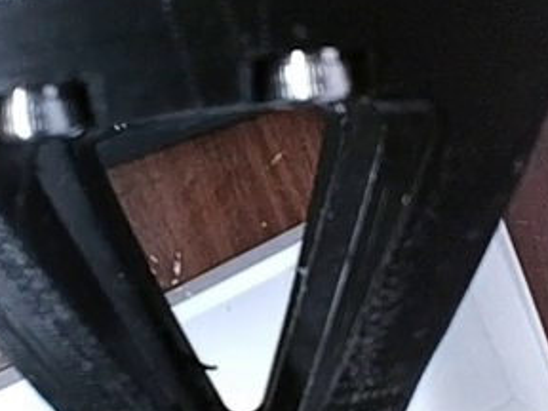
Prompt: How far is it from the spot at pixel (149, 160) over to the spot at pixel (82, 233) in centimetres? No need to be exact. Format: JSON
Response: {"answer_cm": 17}

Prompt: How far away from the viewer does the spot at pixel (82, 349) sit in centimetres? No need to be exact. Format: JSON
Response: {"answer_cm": 5}

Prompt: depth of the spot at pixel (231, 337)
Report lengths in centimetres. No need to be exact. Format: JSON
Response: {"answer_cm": 23}

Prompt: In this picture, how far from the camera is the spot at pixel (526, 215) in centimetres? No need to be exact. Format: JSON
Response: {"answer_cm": 24}

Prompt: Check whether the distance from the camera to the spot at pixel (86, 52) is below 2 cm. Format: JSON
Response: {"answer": false}

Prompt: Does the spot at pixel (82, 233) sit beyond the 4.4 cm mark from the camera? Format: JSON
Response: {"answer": true}

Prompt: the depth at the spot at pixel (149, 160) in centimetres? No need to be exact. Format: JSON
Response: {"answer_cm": 22}

